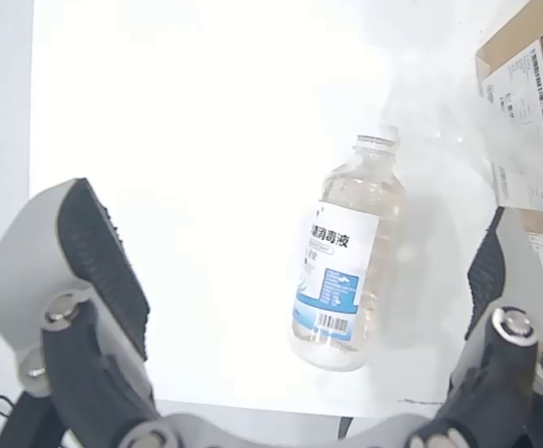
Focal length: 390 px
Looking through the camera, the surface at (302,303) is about 284 mm away.
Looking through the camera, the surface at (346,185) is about 269 mm away.
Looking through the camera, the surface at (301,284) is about 288 mm away.
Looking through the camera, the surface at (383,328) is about 333 mm away.
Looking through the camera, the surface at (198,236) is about 353 mm away.
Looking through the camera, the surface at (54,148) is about 368 mm away.
